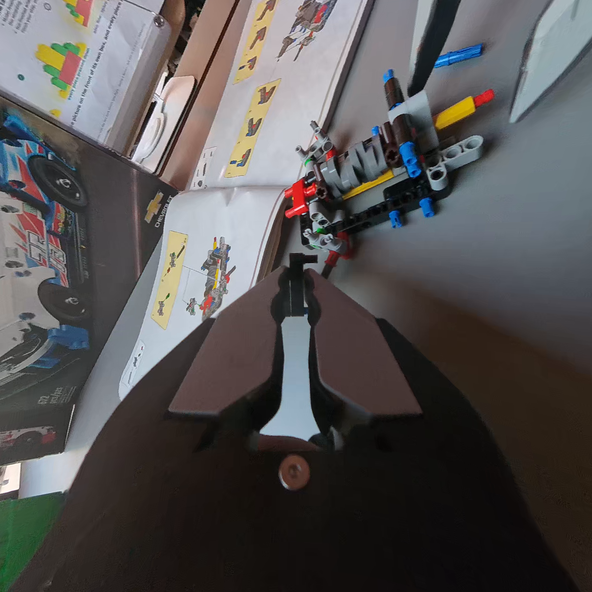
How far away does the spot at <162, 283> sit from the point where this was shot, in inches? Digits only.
11.9
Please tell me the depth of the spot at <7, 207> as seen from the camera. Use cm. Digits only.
25.9
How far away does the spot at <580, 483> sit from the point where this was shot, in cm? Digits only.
8.5
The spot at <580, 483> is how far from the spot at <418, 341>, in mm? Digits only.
66
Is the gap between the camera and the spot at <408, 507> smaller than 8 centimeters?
Yes.
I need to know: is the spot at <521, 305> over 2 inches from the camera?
Yes.
